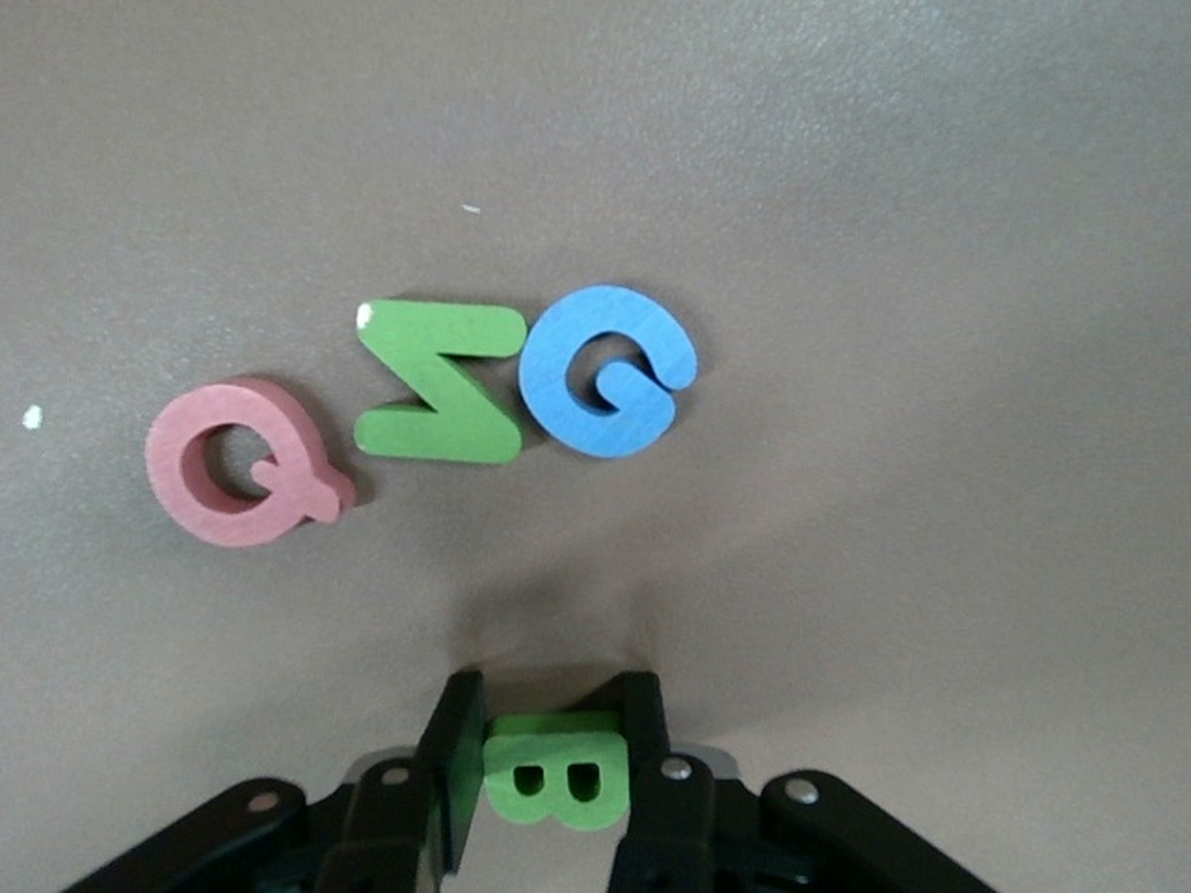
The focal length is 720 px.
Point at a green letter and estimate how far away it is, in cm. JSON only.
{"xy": [412, 335], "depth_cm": 13.1}
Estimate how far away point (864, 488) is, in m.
0.146
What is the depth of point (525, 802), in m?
0.151
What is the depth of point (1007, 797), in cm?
16.3
